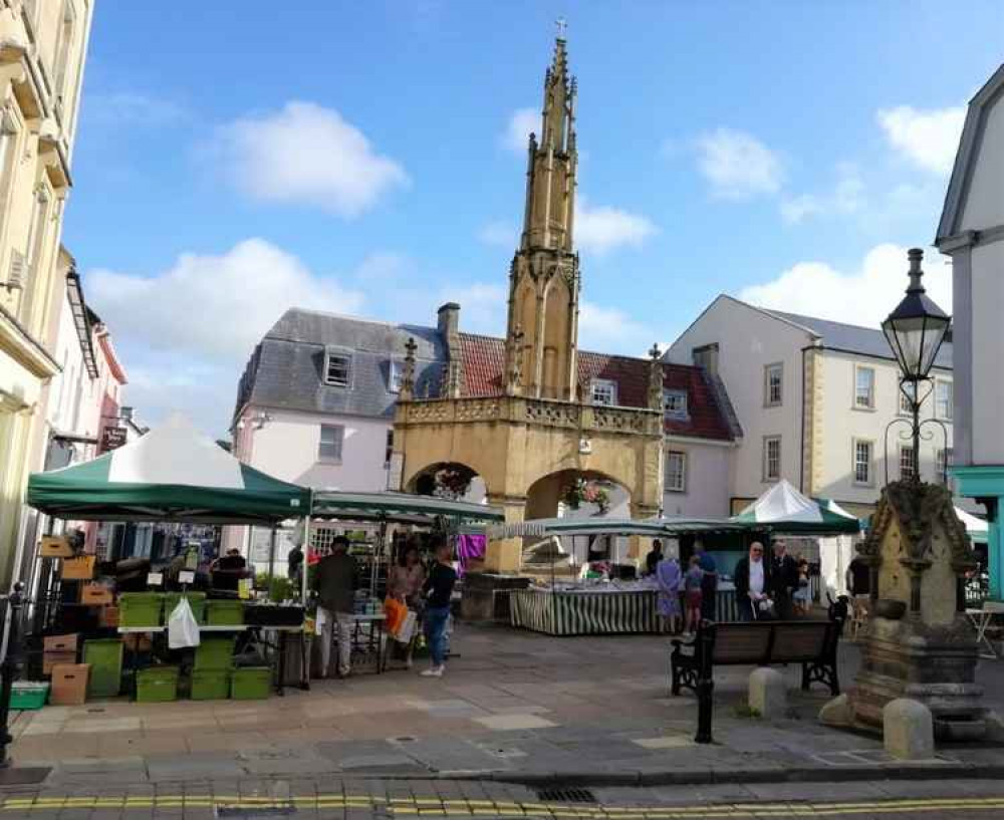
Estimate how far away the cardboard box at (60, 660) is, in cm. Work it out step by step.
Edge pixels: (42, 661), (77, 661)
Actual size ~ 36.2 cm
Size in the image = 77 - 42 = 35 px
Focal length ~ 920 px
Distance from the camera = focal length * actual size / size in the image = 920 * 36.2 / 35 = 951.5 cm
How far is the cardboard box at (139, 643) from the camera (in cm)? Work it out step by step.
Edge pixels: (122, 639), (152, 640)
Actual size ~ 34.0 cm
Size in the image = sqrt((152 - 122)**2 + (640 - 639)**2) = 30 px
Distance from the camera = focal length * actual size / size in the image = 920 * 34.0 / 30 = 1042.7 cm
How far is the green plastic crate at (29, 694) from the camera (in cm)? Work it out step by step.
Edge pixels: (10, 696), (48, 696)
Actual size ~ 36.4 cm
Size in the image = 48 - 10 = 38 px
Distance from the camera = focal length * actual size / size in the image = 920 * 36.4 / 38 = 881.3 cm
